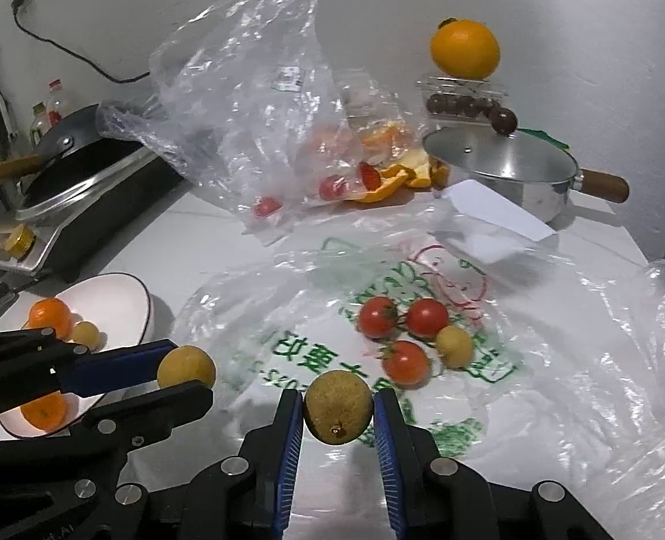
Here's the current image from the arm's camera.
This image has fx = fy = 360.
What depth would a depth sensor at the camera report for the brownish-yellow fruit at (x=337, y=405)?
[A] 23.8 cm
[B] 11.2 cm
B
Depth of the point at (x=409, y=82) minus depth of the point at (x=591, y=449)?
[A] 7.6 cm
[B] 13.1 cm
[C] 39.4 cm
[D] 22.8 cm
C
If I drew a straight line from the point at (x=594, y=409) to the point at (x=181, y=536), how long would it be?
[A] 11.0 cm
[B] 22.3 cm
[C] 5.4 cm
B
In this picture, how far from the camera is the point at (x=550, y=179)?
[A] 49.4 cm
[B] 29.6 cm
B
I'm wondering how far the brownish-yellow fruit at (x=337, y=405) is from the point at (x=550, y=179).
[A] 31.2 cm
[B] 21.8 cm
A
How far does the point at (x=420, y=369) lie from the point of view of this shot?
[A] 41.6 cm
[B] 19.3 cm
B
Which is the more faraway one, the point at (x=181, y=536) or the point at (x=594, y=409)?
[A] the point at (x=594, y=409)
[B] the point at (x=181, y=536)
A
